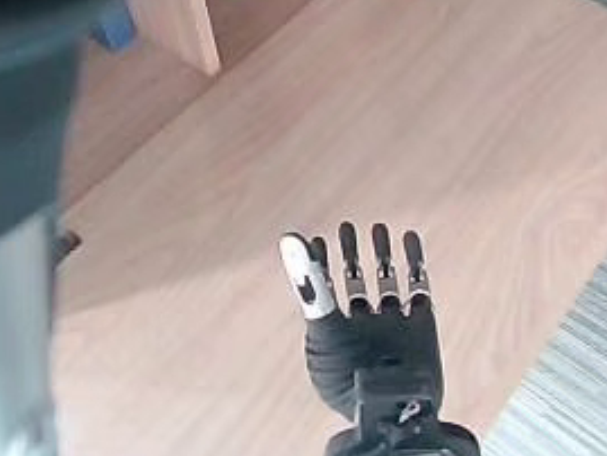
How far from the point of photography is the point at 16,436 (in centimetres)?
11.1

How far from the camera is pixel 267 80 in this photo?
0.774 m

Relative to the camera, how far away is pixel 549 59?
84.1 centimetres

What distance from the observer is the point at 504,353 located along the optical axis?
70.6 cm

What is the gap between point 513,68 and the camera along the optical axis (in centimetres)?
82.8

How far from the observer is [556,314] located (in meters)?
0.728

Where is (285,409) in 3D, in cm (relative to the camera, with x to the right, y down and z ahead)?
(-1.8, 16.3, 66.3)

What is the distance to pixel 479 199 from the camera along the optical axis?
0.764 metres

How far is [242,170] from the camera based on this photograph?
738 mm

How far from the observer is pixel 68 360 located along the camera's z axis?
2.126ft

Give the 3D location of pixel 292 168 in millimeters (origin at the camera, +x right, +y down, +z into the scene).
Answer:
(-12, -62, 747)

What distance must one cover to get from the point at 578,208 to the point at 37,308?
747 millimetres

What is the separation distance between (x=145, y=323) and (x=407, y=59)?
41.0cm

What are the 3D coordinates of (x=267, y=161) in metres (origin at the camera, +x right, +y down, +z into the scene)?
(-0.038, -0.070, 0.745)
